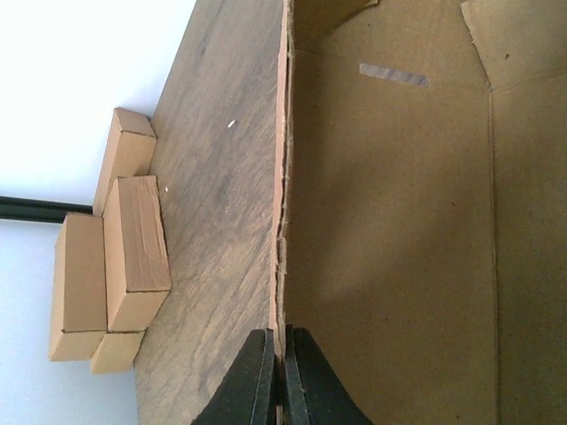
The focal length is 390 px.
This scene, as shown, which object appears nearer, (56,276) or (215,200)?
(215,200)

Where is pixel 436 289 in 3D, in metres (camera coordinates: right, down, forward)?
(0.054, 0.027, 0.138)

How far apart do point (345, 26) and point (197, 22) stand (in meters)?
0.406

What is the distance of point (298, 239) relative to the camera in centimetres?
12.6

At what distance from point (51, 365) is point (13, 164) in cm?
32.5

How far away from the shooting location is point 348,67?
0.459 feet

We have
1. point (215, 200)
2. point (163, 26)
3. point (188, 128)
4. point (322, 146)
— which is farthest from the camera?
point (163, 26)

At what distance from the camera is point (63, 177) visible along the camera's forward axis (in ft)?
2.212

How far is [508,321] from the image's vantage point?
142 mm

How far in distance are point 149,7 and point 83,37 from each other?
0.097 metres

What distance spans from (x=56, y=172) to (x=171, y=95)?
0.933ft

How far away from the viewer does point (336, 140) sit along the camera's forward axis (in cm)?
13.5

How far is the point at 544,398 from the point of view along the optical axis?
131 mm

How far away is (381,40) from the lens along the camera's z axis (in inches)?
5.64

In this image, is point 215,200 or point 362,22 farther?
point 215,200

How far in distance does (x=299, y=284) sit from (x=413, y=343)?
4.6 centimetres

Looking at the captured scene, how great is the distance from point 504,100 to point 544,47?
21 millimetres

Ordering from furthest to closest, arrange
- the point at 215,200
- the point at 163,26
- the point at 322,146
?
the point at 163,26 → the point at 215,200 → the point at 322,146

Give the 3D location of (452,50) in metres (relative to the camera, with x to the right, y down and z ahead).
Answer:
(0.066, -0.063, 0.151)

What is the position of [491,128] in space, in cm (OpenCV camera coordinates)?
(8.2, -3.3, 15.4)

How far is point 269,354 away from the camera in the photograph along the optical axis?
79 millimetres

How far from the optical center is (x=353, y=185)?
134 millimetres

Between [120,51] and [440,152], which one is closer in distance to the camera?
[440,152]
